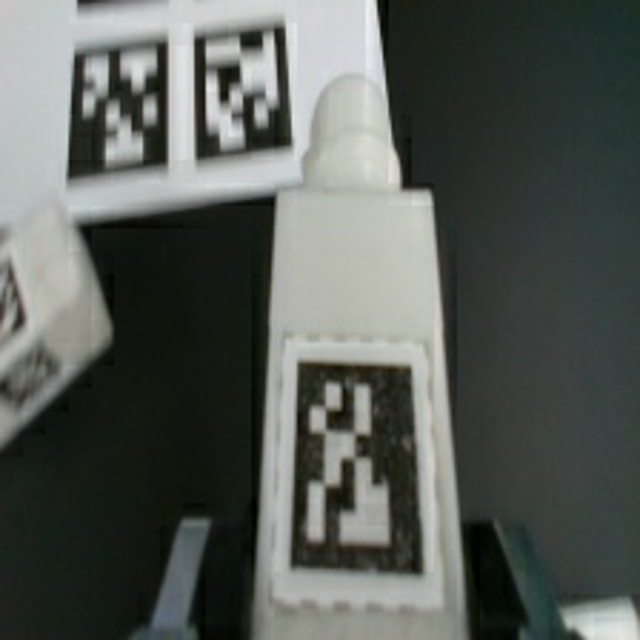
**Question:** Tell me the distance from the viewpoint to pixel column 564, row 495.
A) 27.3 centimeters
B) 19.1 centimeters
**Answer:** B) 19.1 centimeters

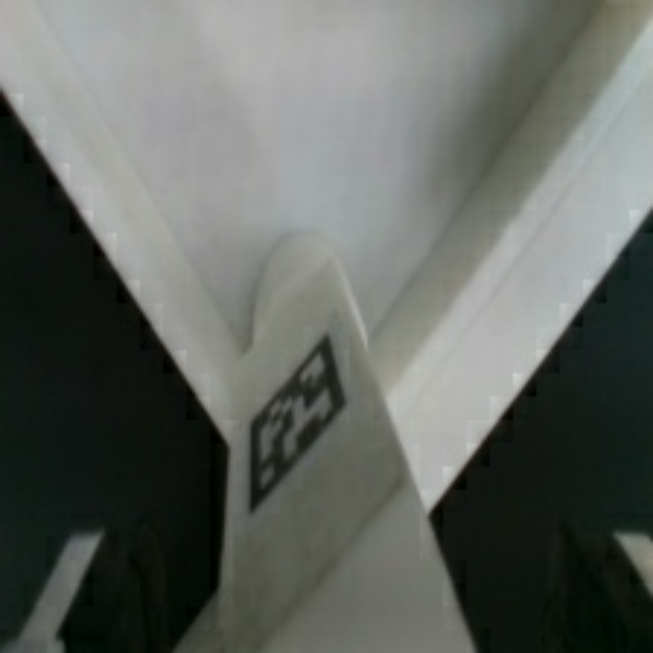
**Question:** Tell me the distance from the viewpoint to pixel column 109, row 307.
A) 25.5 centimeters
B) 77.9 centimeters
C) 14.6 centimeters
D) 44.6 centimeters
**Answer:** C) 14.6 centimeters

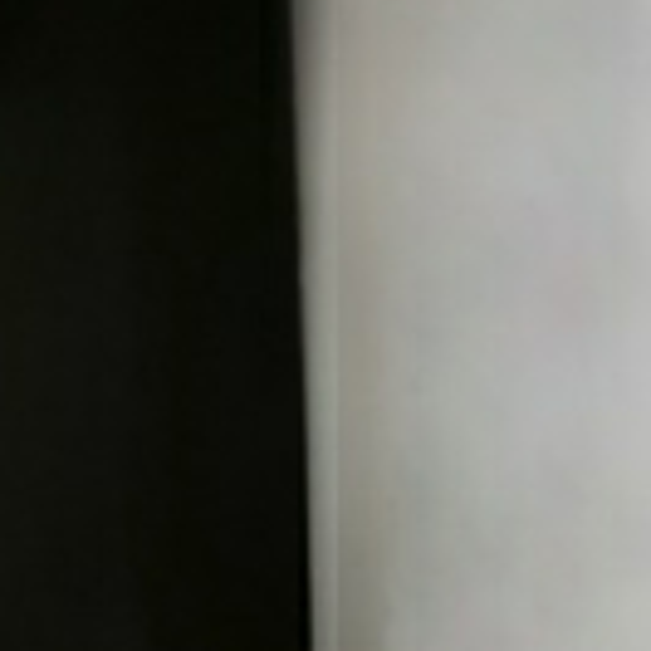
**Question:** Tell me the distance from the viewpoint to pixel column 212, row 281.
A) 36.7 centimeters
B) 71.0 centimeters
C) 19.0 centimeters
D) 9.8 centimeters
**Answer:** D) 9.8 centimeters

